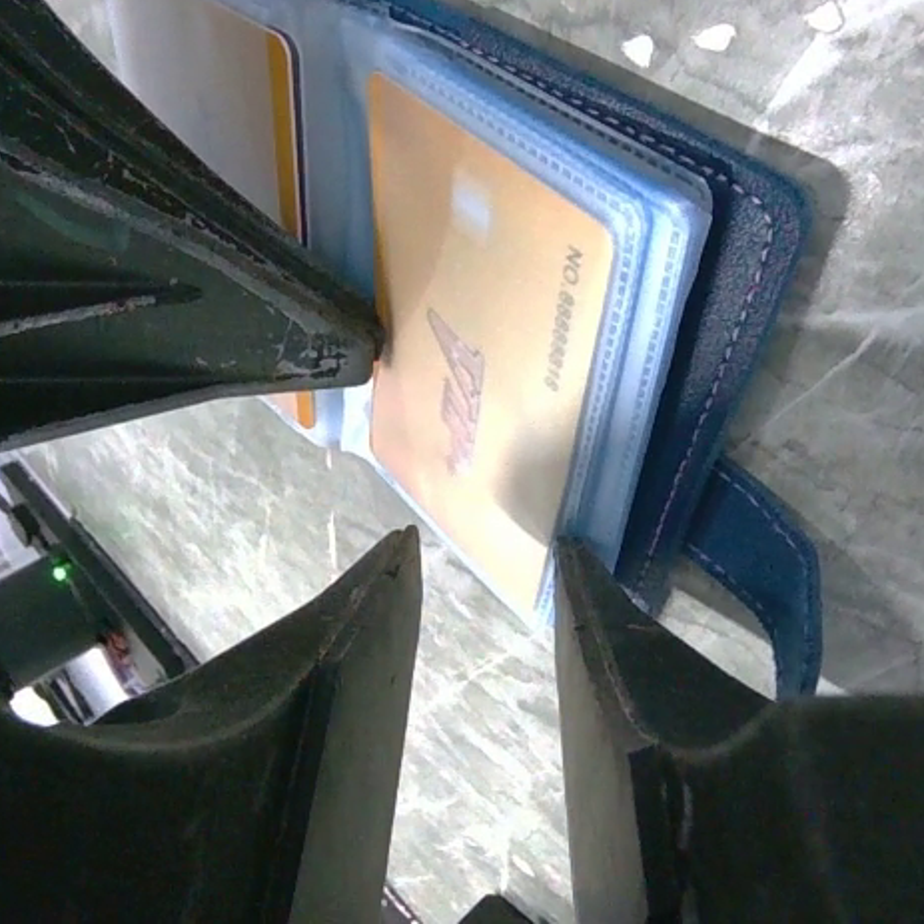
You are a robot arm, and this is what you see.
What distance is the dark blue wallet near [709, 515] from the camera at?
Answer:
approximately 131 mm
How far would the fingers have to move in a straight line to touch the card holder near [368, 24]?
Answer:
approximately 84 mm
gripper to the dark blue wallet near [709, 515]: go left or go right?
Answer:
right
